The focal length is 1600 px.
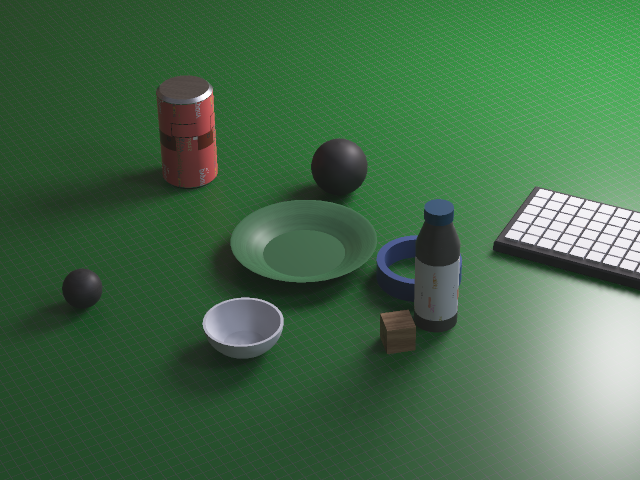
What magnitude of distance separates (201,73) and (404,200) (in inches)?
16.18

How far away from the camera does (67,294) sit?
66.81 inches

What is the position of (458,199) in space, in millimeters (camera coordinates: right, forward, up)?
(163, 1886, 48)

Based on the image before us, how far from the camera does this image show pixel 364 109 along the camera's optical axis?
206.6 centimetres

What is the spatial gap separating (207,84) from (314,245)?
236 mm

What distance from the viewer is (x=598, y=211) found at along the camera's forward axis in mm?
1831

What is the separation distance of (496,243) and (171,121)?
0.402m

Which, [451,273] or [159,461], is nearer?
[159,461]

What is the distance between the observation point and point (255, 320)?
1.678 m

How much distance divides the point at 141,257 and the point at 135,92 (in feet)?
1.256

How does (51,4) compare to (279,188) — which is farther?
(51,4)

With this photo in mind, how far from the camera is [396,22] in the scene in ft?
7.446

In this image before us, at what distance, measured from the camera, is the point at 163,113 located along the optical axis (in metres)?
1.862

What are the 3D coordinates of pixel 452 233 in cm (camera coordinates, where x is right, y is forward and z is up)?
(13.4, 162.1, 0.7)

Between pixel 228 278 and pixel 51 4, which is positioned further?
pixel 51 4

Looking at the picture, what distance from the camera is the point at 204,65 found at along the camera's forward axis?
2.171 m

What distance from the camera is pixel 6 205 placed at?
1889mm
